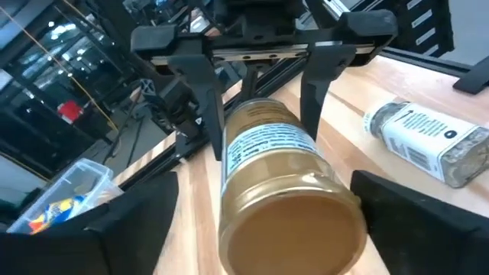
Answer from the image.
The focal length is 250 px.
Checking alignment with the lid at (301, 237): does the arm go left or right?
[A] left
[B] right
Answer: B
